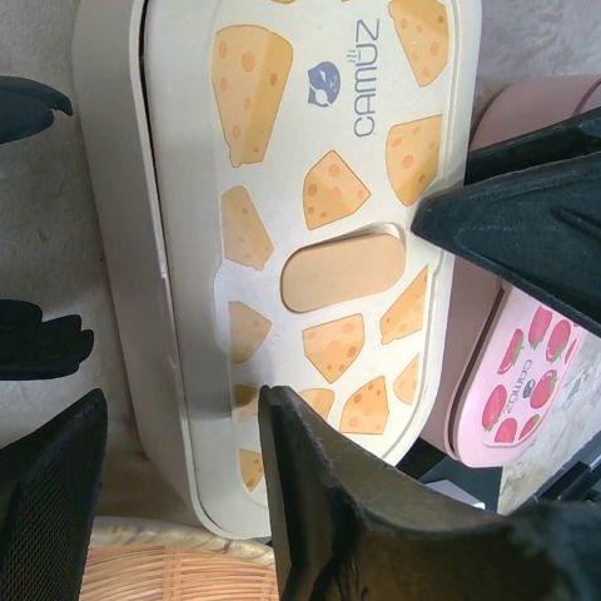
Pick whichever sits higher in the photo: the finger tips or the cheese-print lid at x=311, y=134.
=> the cheese-print lid at x=311, y=134
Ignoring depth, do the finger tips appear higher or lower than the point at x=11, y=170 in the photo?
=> lower
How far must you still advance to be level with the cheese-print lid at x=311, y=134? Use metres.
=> 0.038 m
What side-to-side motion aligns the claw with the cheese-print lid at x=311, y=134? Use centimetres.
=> 3.0 cm to the right
